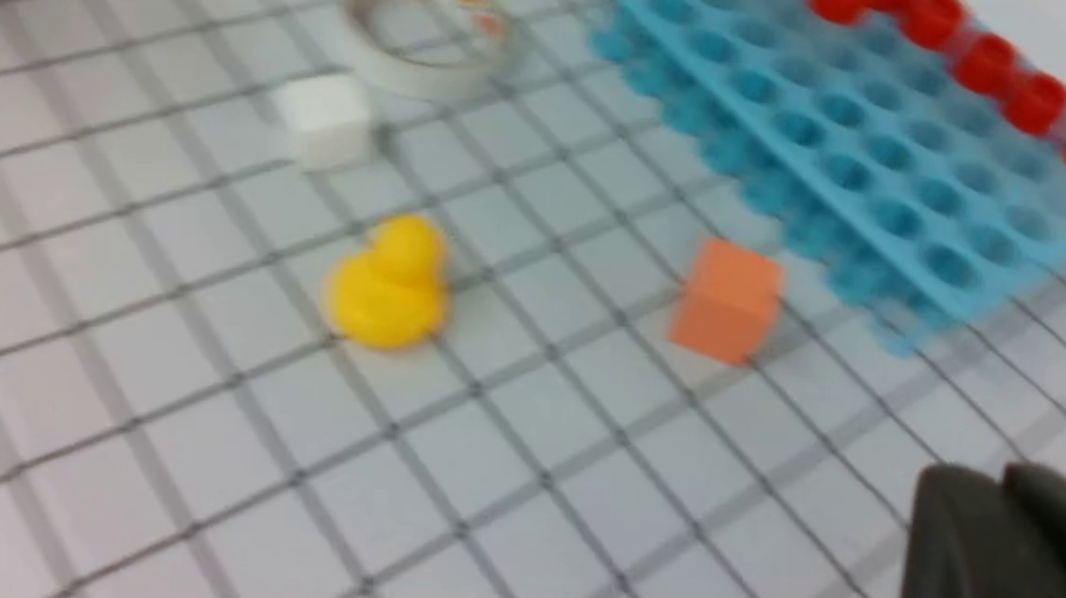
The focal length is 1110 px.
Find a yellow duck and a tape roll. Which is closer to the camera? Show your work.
Yellow duck: pixel (388, 298), depth ≈ 44.4 cm
Tape roll: pixel (388, 71), depth ≈ 55.6 cm
Compare the depths: 44.4 < 55.6
Answer: yellow duck
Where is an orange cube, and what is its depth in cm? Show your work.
Position in the image: (725, 316)
Opposite edges: (709, 354), (750, 251)
Apparent span = √((750 − 709)² + (354 − 251)²) = 111 px
True span ≈ 4.8 cm
Distance = focal length × true span ÷ apparent span = 1110 × 4.8 ÷ 111 = 48.0 cm
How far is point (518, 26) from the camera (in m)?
0.621
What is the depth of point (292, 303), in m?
0.459
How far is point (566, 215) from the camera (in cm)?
53.0
